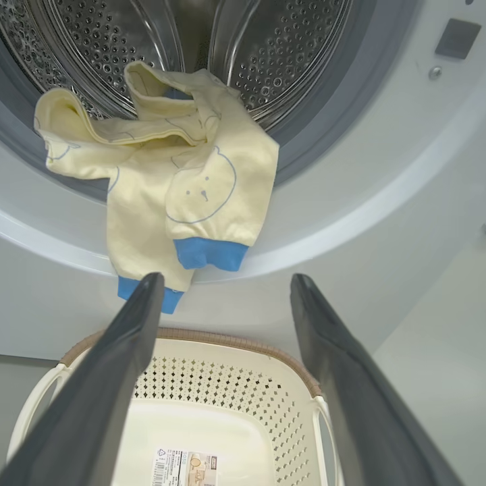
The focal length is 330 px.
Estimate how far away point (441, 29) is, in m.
0.217
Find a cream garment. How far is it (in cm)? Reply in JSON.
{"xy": [185, 159], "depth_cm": 33.3}
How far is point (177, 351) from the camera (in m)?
0.421
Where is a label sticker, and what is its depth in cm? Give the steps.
Pixel: (185, 468)
Edge pixels: (153, 467), (217, 467)
Apparent span = 217 - 153 = 64 px
Physical span ≈ 8.0 cm
Depth = focal length * physical span / apparent span = 330 * 8.0 / 64 = 41.2 cm
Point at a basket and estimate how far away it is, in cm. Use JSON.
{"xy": [227, 403], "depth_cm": 46.3}
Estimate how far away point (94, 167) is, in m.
0.286
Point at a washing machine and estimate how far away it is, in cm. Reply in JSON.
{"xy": [410, 93], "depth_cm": 24.6}
